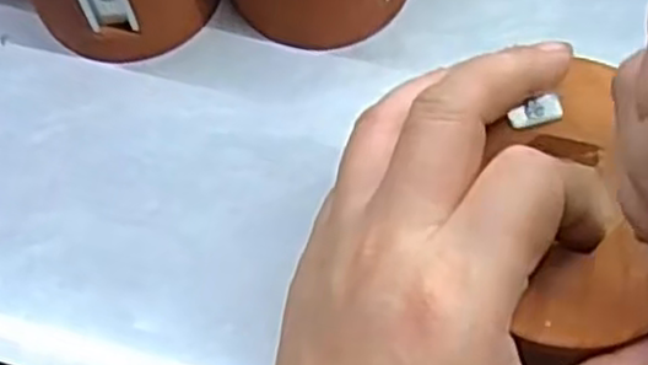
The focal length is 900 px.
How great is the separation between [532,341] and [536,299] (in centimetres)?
1.0

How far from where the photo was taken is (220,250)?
1.124ft

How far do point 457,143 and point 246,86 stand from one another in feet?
0.536

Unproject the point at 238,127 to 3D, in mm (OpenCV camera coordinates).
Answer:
(-34, -22, 359)

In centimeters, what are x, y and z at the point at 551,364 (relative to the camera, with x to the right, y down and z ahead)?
(5.6, 4.4, 22.8)

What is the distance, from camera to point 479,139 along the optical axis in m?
0.221

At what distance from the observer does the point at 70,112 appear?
1.175ft

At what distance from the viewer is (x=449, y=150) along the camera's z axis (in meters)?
0.217

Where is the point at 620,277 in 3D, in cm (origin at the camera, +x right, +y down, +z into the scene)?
(7.4, 2.3, 22.8)

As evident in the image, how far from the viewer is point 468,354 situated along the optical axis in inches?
7.94

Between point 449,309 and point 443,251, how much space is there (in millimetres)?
13

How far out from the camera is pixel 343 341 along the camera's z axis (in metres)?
0.217

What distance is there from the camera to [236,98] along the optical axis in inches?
14.30

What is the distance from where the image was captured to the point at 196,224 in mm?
345

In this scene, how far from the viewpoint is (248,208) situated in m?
0.348
